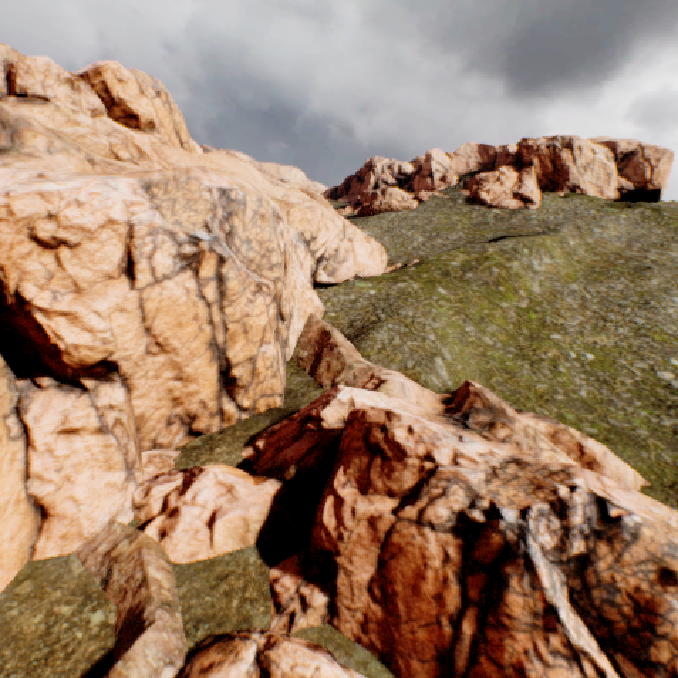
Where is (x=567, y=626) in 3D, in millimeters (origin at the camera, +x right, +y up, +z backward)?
(6956, -8765, -14938)

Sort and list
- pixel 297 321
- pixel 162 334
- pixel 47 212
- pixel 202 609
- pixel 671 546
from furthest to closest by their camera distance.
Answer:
pixel 297 321 → pixel 162 334 → pixel 47 212 → pixel 202 609 → pixel 671 546

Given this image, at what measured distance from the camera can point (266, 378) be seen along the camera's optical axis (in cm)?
3015

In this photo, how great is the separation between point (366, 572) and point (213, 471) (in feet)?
30.1

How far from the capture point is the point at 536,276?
54352 mm

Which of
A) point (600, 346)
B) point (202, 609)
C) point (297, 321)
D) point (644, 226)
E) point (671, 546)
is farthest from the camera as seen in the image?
point (644, 226)

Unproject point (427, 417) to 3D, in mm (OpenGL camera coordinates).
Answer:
(5385, -4795, -29002)

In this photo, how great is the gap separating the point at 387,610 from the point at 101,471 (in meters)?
13.5

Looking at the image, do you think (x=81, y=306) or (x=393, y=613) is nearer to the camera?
(x=393, y=613)

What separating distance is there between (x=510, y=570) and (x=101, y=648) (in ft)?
45.6

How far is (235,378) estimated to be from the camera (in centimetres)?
2802

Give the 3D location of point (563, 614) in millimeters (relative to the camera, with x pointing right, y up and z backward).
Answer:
(6872, -8473, -15011)

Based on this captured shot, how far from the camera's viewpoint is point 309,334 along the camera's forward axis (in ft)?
127

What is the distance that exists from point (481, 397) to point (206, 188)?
70.8 ft

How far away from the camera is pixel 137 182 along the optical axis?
2459 cm

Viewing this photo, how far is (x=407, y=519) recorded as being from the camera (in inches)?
703

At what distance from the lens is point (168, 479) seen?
2234 cm

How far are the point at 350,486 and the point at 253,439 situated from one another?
884 cm

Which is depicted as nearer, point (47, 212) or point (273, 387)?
point (47, 212)

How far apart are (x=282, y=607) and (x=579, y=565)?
10.7 metres

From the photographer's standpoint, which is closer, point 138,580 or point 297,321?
point 138,580

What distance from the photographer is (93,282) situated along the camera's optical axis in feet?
69.0

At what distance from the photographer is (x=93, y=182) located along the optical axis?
2160cm
